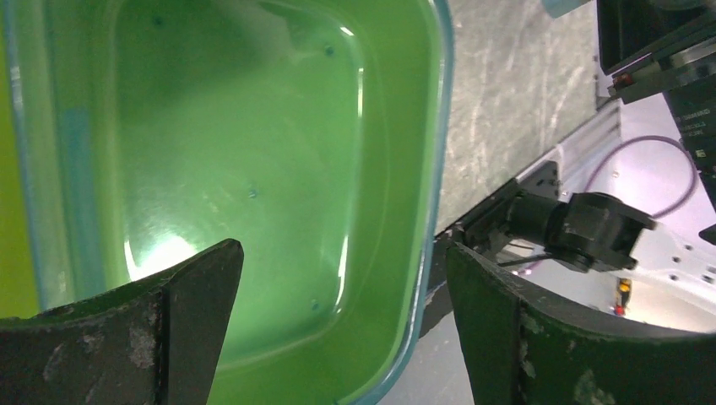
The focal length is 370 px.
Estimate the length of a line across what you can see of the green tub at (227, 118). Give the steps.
True size ≈ 25.3 cm
Opposite edges: (25, 202), (436, 202)
Apparent size = 436 - 25 = 411 px
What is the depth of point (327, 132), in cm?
33.1
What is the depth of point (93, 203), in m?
0.25
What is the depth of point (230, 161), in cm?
29.2
